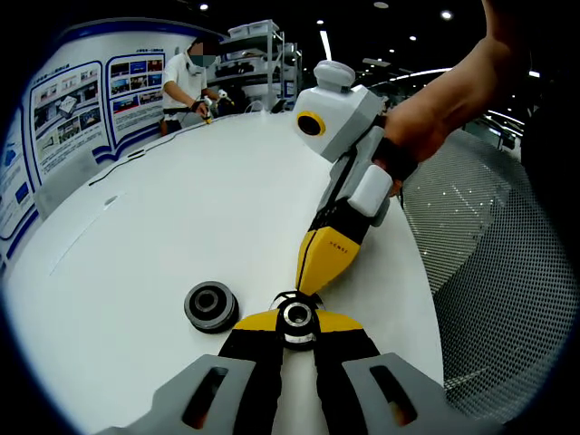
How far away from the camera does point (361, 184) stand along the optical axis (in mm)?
115

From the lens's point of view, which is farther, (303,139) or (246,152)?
(246,152)

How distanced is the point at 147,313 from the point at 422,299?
261mm

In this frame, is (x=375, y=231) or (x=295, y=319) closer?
(x=295, y=319)

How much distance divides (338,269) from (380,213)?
5.8cm

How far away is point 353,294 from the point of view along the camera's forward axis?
6.08 inches

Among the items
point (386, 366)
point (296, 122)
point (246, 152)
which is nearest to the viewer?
point (386, 366)

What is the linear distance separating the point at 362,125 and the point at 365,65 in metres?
6.081

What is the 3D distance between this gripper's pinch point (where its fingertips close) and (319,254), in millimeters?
41

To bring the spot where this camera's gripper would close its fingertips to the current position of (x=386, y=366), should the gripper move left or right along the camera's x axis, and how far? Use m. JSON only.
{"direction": "right", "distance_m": 0.029}

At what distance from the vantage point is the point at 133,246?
0.636 ft

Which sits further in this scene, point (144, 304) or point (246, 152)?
point (246, 152)

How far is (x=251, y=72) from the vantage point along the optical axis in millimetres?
1778

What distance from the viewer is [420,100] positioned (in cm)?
12.5

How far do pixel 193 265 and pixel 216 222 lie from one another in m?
0.073

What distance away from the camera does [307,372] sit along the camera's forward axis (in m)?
0.103

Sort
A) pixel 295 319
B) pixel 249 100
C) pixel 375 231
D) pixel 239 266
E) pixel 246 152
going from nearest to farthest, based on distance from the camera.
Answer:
pixel 295 319 < pixel 239 266 < pixel 375 231 < pixel 246 152 < pixel 249 100

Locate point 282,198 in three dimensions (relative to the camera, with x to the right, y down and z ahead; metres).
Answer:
(-0.017, -0.037, 0.282)

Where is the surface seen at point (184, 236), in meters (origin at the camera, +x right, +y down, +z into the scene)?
(-0.137, 0.018, 0.212)

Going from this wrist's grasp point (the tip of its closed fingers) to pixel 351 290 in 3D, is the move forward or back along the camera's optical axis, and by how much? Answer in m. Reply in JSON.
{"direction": "forward", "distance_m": 0.042}

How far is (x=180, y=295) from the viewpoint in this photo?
0.484 feet

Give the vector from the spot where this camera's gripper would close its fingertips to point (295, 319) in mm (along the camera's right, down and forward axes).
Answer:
(-2, 12, 12)

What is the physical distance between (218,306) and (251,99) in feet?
9.325

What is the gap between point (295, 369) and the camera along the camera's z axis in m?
0.105

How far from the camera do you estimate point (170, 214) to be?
0.252 metres

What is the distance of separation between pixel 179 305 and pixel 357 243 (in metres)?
0.158

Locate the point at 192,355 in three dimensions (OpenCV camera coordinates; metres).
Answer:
(-0.077, 0.101, 0.105)
